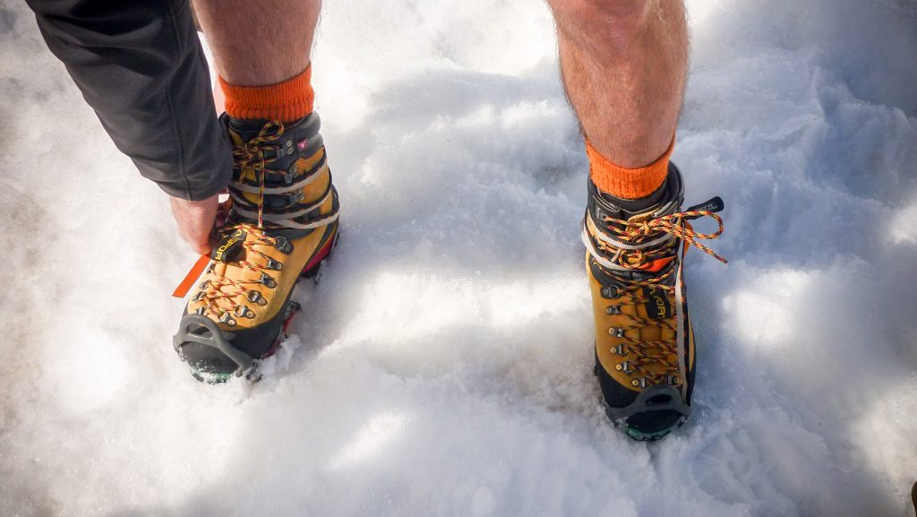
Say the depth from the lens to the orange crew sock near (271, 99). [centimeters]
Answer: That's 74.0 cm.
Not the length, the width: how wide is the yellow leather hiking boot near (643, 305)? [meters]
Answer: About 0.095 m across.
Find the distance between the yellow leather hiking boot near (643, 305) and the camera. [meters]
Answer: It's roughly 0.729 m from the lens.
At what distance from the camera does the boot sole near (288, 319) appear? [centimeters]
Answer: 79.1 cm, roughly.
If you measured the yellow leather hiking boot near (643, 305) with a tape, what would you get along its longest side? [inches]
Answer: Maybe 11.0 in.
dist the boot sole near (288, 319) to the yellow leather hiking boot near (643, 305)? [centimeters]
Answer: My estimate is 39.2 cm.
